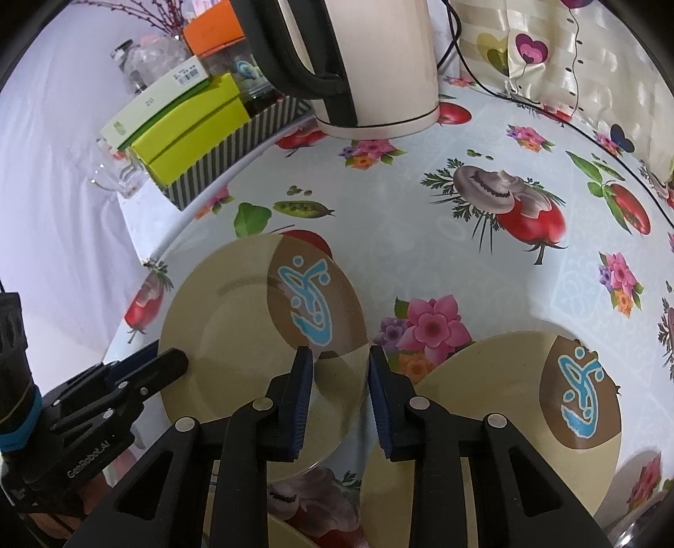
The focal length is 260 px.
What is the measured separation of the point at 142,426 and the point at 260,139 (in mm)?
336

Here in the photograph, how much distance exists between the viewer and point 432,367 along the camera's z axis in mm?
124

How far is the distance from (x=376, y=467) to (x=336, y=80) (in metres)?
0.26

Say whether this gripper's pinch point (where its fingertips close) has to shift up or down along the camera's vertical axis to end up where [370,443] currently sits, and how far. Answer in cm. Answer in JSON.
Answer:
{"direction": "down", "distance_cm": 4.4}

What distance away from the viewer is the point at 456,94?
0.24 m

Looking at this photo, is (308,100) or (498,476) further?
(308,100)

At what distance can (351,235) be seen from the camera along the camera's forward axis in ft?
0.57

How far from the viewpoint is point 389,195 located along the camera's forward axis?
18.3 cm

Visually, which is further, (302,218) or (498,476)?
(302,218)

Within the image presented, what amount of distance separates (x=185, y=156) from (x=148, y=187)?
0.567ft

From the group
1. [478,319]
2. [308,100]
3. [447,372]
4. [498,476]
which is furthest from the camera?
[308,100]

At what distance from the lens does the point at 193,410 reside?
0.14m

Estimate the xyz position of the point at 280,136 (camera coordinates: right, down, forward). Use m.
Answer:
(-0.066, -0.178, 0.267)

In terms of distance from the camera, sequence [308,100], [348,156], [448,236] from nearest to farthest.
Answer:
[448,236] → [348,156] → [308,100]

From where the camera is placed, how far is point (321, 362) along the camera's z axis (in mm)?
125

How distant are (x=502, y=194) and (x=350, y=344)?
0.16 metres

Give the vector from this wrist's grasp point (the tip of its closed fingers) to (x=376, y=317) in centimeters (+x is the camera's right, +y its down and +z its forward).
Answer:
(2.2, -1.9, 1.6)

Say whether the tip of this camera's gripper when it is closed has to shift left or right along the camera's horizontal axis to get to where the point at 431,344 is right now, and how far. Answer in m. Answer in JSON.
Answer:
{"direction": "right", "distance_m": 0.050}

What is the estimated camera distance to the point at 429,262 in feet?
0.50

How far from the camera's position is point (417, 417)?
71 millimetres

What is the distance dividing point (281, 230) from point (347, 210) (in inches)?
2.08

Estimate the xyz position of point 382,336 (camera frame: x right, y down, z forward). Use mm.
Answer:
(25, 27, 139)

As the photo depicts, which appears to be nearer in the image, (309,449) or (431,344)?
(309,449)

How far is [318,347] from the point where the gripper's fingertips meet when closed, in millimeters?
12

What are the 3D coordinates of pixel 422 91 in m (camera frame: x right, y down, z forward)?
(0.081, -0.184, 0.183)

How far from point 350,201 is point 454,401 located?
0.500 ft

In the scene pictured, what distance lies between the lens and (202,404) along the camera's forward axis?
13.7 centimetres
